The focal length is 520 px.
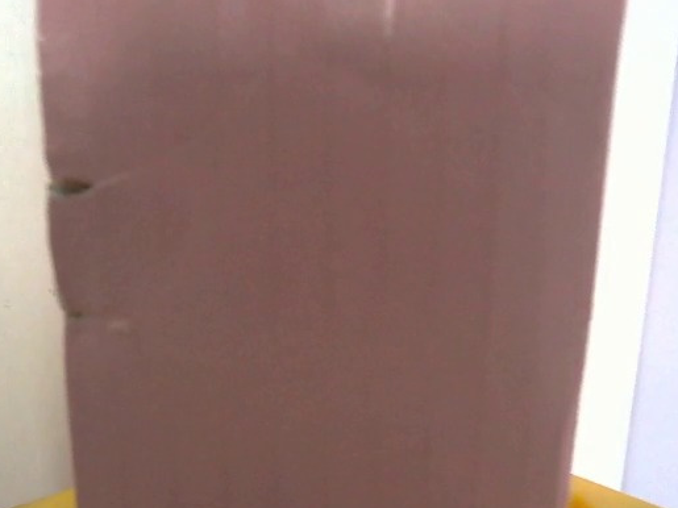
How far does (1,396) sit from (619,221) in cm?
36.1

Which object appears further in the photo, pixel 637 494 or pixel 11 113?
pixel 637 494

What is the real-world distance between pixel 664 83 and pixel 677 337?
7.73 inches

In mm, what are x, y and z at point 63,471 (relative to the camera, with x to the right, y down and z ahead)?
(-61, 48, 109)

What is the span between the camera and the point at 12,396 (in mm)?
99

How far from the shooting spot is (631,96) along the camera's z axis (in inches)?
13.05

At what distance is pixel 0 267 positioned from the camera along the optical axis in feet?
0.313

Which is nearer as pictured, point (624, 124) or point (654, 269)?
point (624, 124)

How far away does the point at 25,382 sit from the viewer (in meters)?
0.101

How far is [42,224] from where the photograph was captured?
100mm

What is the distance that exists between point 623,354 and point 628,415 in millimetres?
73

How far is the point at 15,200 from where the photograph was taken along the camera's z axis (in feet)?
0.315

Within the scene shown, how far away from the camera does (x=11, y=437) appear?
10.0 cm

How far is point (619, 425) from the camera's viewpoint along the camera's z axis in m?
0.420

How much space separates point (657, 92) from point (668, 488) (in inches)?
12.61

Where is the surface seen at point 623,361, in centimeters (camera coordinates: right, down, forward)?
(22.3, 8.4, 40.4)

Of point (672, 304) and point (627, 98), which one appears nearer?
point (627, 98)
